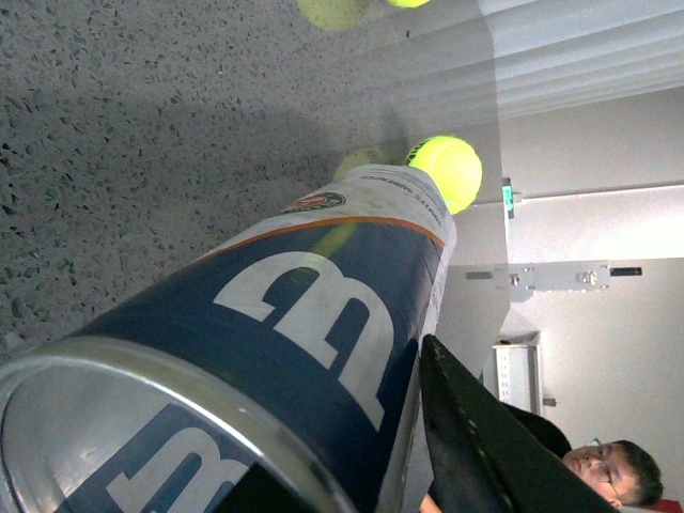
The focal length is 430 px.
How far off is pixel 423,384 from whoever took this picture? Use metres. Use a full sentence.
The distance from the camera to pixel 423,384 is 0.089 metres.
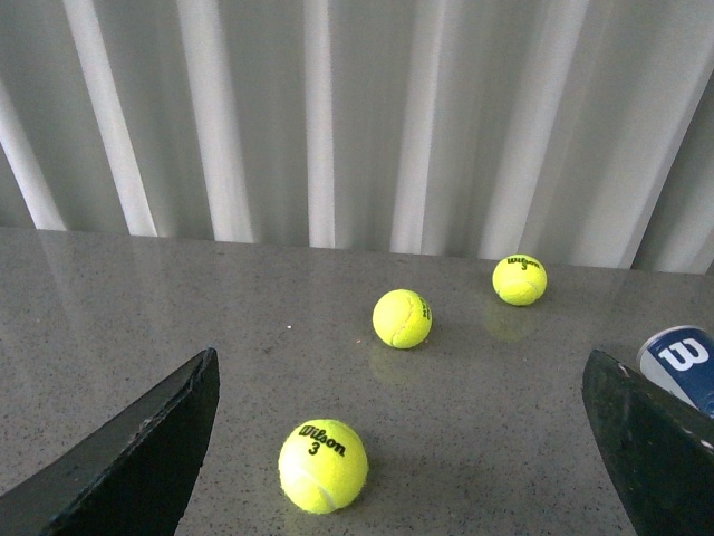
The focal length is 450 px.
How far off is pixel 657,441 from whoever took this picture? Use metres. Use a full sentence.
The distance from the camera to pixel 657,441 is 0.077 metres.
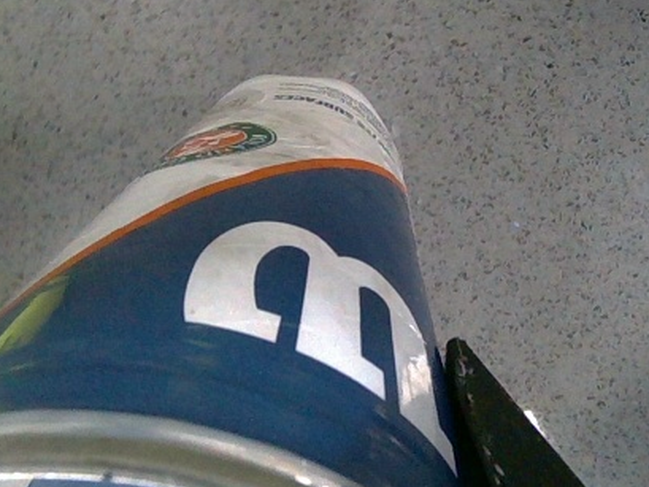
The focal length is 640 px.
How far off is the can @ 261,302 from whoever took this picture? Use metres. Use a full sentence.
The distance from the camera to the can @ 261,302 is 0.070 metres.
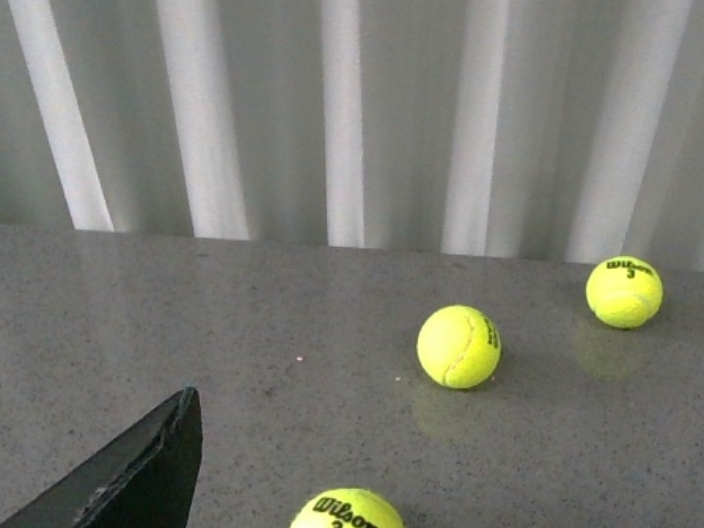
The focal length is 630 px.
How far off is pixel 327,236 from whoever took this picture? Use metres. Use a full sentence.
The distance from the camera to pixel 327,236 is 0.733 metres.
